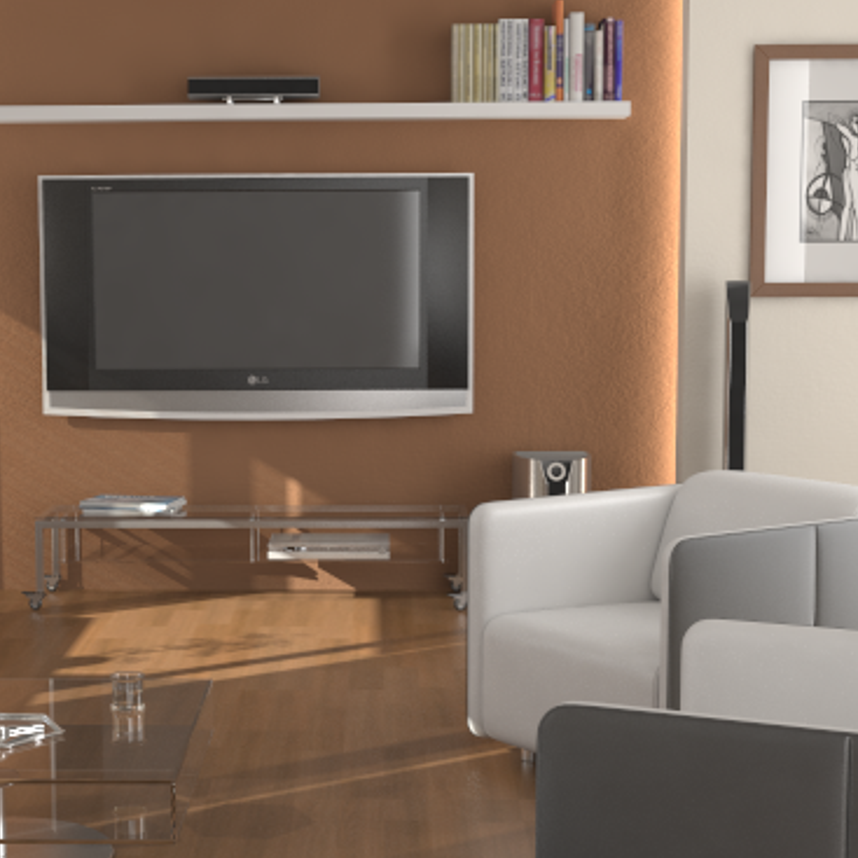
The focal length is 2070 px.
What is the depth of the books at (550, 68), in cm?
748.2
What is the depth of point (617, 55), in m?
7.466
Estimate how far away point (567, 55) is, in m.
7.477
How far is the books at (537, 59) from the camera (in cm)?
749.0
